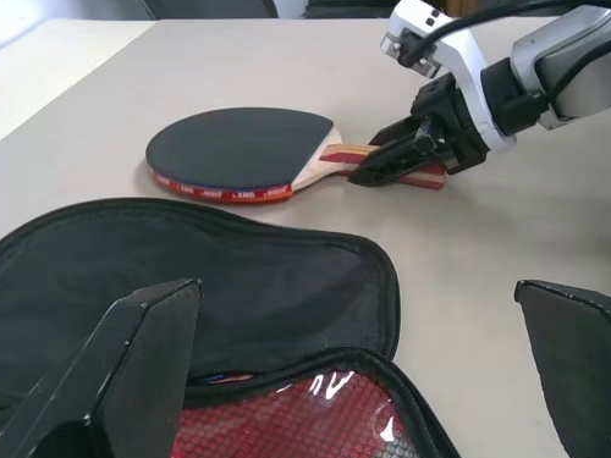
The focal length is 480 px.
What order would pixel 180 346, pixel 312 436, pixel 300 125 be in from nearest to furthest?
pixel 180 346 < pixel 312 436 < pixel 300 125

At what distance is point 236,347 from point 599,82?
9.87 inches

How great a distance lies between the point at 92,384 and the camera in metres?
0.06

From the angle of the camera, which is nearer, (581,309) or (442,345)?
(581,309)

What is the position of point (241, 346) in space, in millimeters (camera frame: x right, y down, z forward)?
(-34, 62, 251)

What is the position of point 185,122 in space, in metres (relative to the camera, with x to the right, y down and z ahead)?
(-0.112, -0.098, 0.456)

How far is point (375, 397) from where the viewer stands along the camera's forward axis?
0.698 feet

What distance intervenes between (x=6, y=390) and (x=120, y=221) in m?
0.13

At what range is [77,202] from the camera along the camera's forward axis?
15.05 inches

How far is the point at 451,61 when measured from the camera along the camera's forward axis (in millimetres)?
294

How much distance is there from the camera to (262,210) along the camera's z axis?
0.36m

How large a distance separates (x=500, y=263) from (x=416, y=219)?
0.07 m

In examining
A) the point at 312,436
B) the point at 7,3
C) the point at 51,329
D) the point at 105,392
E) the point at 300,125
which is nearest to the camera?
the point at 105,392

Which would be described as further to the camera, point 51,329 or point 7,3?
point 7,3

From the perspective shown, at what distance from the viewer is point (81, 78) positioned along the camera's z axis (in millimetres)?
592

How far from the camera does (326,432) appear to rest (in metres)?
0.20

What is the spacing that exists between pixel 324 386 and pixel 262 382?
2.9 cm

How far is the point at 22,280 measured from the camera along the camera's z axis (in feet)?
0.98

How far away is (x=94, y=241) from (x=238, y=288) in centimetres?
10.9

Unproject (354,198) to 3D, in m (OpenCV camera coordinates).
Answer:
(0.037, -0.022, 0.359)

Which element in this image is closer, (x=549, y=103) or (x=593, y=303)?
(x=593, y=303)

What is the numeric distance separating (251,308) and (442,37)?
198 millimetres

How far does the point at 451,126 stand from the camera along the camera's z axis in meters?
0.32
